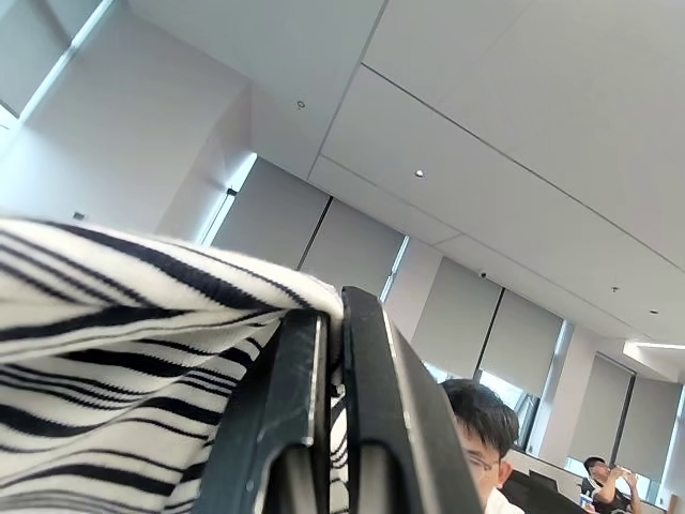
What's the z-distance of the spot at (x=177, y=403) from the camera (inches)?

Approximately 3.7 in

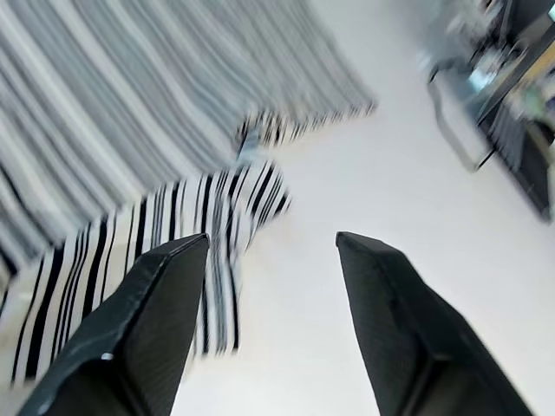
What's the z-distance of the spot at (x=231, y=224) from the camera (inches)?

Approximately 7.5 in

